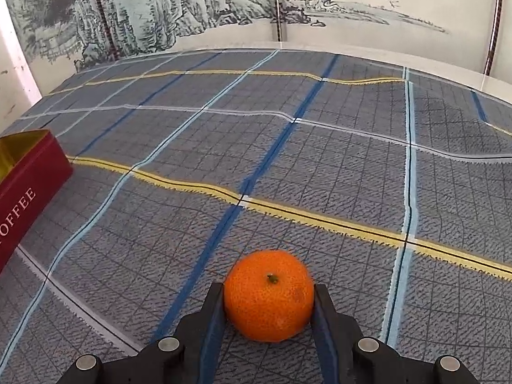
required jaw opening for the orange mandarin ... 1.4in
